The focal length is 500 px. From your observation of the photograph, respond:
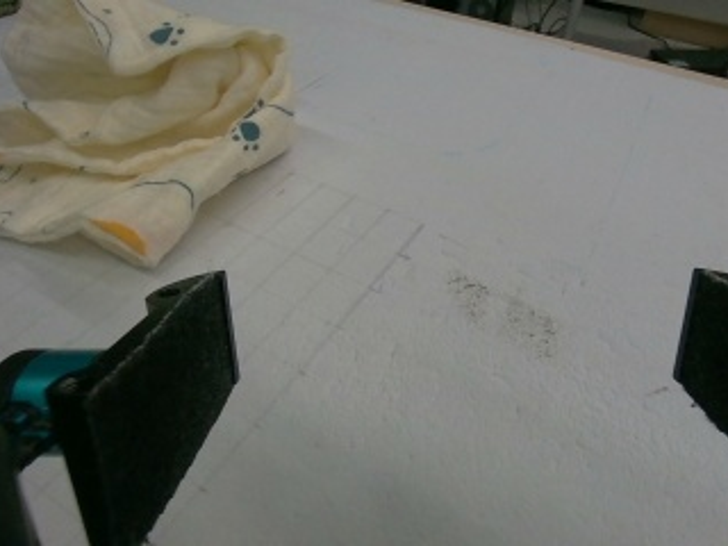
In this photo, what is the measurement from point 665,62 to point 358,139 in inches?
82.64

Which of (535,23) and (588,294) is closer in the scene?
(588,294)

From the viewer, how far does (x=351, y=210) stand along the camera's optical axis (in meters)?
0.24

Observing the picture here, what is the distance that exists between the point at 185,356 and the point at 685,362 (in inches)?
3.52

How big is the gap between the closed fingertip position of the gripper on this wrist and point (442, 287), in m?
0.10

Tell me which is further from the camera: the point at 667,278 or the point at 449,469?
the point at 667,278

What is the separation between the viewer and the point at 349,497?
147 mm

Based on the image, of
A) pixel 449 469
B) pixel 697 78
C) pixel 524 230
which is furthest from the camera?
pixel 697 78

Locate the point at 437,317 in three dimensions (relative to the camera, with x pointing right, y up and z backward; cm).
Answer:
(3.0, -1.8, -19.5)

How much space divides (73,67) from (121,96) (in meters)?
0.03

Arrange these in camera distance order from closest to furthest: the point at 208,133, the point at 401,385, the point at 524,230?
the point at 401,385 < the point at 524,230 < the point at 208,133

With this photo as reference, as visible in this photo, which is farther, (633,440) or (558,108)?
(558,108)

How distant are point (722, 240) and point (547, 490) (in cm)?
16.3

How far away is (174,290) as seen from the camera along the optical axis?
86 mm

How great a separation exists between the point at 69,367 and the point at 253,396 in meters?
0.10

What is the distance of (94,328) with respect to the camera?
193mm

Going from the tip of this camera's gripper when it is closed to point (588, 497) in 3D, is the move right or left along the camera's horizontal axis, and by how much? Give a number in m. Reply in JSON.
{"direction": "right", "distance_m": 0.050}

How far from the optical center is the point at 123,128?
24.6cm

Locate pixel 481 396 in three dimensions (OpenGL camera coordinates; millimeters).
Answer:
(41, -43, -169)

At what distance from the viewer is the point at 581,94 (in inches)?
13.00

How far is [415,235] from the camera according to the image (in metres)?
0.23

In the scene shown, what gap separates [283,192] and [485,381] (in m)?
0.14

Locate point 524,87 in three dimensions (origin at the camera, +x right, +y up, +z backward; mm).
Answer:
(112, 130, -337)

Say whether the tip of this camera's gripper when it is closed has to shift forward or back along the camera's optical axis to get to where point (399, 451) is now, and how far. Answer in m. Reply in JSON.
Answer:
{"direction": "forward", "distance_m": 0.045}

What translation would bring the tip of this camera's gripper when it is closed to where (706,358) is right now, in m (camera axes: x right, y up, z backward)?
(0.043, -0.009, 0.028)

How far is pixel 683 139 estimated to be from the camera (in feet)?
0.94

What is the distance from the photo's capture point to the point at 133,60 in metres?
0.22
